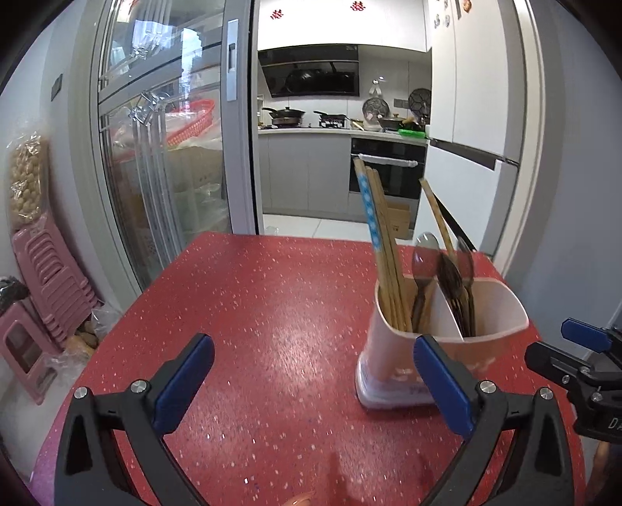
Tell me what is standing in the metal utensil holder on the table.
The utensil holder looks like pale pink and white plastic rather than metal, and it holds chopsticks and spoons.
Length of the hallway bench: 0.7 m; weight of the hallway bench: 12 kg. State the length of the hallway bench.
0.7 m
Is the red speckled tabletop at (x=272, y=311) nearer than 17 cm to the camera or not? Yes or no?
No.
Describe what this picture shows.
A speckled table with a holder of chopsticks and spoons stands in front of a sliding glass door that opens onto a kitchen, with black and blue gripper jaws in the foreground.
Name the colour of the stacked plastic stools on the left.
Pink
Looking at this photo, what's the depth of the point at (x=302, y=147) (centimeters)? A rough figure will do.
175 cm.
